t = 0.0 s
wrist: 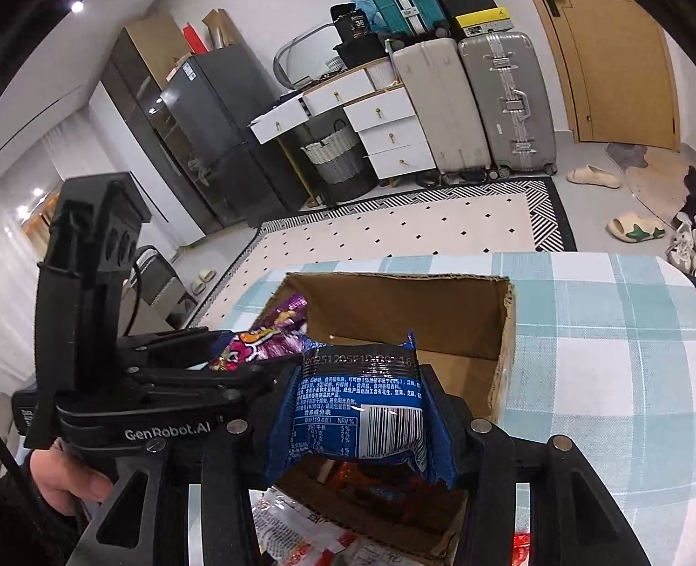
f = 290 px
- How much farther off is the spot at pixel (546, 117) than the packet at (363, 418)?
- 3.1 feet
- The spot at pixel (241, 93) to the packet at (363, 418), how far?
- 8.2 feet
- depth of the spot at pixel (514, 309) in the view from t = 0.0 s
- 0.5 feet
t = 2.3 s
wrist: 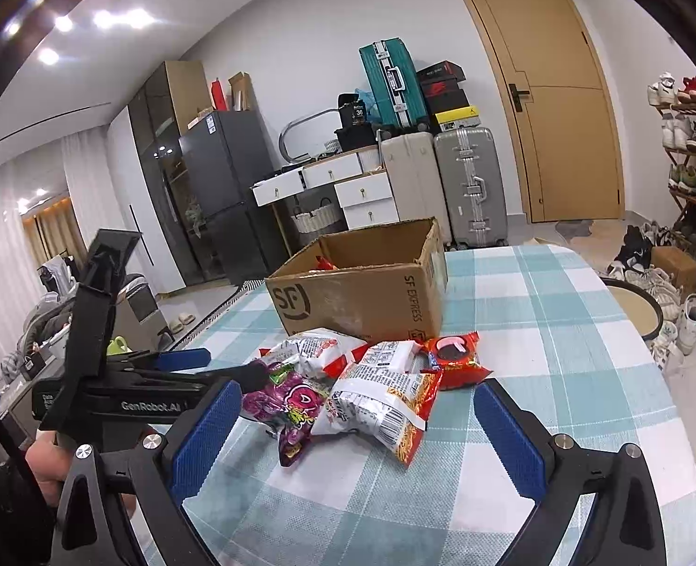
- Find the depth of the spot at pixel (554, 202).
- 6.4 feet
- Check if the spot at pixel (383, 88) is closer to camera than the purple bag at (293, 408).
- Nope
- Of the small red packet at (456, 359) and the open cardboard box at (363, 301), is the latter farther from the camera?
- Yep
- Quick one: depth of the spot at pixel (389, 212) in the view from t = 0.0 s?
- 5.3 feet
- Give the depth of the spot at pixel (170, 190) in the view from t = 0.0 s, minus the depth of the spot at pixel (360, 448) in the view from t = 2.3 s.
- 8.4 feet
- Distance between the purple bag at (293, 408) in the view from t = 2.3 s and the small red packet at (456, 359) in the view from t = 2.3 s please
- 0.5 feet
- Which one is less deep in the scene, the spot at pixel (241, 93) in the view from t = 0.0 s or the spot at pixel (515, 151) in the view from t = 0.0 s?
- The spot at pixel (515, 151) in the view from t = 0.0 s
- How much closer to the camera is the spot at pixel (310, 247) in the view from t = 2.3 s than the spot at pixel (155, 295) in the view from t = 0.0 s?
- 4.1 feet
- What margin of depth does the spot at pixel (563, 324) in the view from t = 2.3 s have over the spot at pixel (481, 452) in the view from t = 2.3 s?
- 0.3 feet
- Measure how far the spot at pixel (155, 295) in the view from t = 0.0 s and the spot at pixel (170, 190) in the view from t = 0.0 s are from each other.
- 5.7 feet
